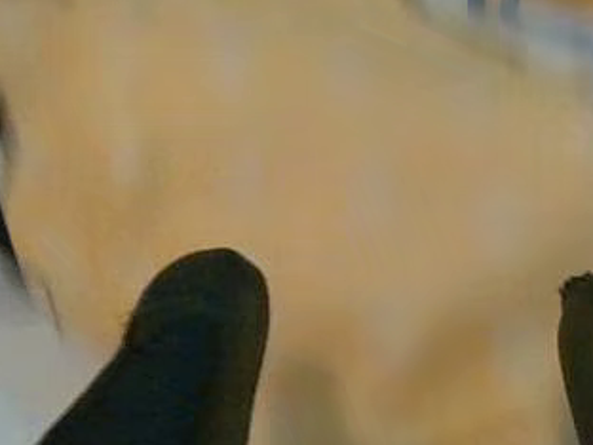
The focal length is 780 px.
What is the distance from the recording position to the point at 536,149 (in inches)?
6.55

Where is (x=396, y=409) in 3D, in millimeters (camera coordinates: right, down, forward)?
(19, 36, 148)

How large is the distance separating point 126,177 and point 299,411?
2.58 inches

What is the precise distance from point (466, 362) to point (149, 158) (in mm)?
83

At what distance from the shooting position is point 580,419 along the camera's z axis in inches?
3.88

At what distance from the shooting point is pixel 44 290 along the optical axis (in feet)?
0.611

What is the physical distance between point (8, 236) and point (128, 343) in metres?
0.131

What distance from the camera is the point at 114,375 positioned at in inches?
2.87

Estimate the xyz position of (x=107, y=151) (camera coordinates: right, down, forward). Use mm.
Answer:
(-43, -16, 182)

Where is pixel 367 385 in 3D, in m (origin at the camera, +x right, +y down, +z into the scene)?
(0.014, 0.032, 0.149)

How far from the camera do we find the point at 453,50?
0.776 feet

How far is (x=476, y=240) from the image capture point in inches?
6.03

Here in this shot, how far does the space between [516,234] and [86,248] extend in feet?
0.306

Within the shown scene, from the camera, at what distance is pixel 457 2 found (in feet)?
0.815

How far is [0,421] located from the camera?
0.619 ft

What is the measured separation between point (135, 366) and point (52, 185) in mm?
120

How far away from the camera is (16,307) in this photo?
0.209m
